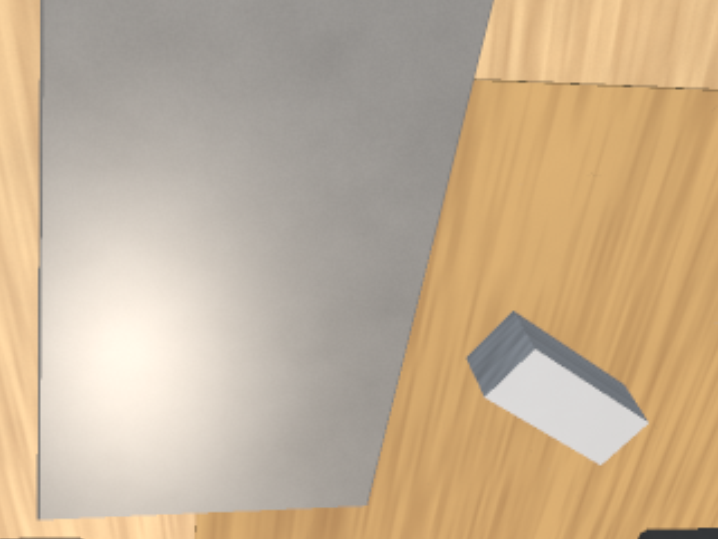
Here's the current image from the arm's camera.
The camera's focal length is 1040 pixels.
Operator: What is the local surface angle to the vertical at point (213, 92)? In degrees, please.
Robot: approximately 90°
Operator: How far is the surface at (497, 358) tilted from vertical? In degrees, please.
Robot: approximately 0°
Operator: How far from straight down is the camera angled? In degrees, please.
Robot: approximately 37°
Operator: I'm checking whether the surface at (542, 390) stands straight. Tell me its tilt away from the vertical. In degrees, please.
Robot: approximately 90°
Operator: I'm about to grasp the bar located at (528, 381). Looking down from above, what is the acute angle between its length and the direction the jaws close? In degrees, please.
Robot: approximately 42°
